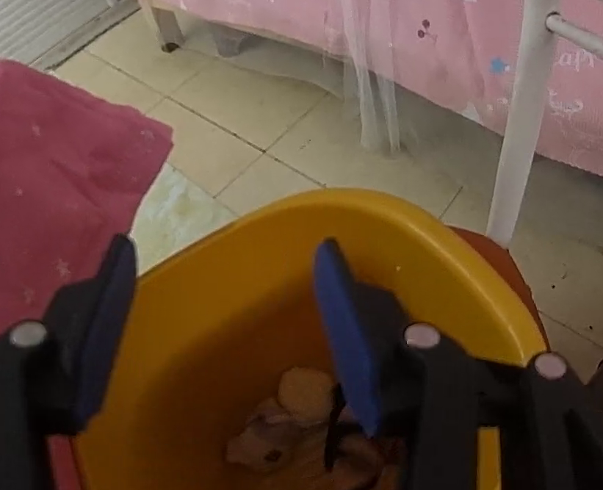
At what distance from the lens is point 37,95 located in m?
0.247

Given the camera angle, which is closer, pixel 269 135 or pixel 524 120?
pixel 524 120

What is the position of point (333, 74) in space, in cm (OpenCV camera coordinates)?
(9.4, -45.7, 116.9)

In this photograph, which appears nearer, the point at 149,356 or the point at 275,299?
the point at 149,356

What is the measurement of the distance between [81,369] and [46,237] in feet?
0.539

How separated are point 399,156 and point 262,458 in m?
0.876

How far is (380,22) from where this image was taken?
0.825m

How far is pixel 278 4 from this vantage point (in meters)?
0.993

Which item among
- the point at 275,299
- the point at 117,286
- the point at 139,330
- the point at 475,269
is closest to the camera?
the point at 117,286

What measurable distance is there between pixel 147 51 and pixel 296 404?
5.532 feet

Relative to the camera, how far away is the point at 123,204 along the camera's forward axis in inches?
11.53

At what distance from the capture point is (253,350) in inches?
14.24

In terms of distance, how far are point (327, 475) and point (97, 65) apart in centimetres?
188.0

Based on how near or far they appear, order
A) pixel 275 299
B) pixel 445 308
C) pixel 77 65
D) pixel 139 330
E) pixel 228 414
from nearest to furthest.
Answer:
pixel 445 308 → pixel 139 330 → pixel 275 299 → pixel 228 414 → pixel 77 65

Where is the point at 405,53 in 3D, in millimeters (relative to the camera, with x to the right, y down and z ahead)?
(218, -366, 824)

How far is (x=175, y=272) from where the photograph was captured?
0.857ft

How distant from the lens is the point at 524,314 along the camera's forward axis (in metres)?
0.197

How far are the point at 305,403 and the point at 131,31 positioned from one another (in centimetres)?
195.2

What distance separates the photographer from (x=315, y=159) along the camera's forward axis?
1.152 meters

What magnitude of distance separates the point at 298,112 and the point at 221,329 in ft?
3.394

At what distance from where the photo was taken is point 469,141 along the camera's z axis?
1062 mm

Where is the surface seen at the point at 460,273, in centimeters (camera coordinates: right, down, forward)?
(8.1, 1.7, 22.0)

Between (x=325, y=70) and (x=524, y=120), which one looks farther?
(x=325, y=70)
